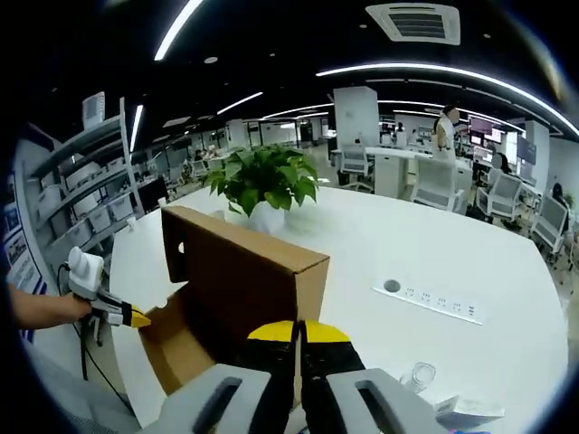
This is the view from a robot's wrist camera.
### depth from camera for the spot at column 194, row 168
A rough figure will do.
Estimated at 500 centimeters.

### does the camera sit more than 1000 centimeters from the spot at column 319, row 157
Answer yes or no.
no

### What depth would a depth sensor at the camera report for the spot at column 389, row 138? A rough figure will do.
Roughly 448 centimeters from the viewpoint.

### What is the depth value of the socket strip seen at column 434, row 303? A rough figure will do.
Maybe 32 centimeters.

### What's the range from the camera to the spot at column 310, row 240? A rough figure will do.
It's about 60 centimeters away.

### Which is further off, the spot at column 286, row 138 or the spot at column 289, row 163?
That's the spot at column 286, row 138.

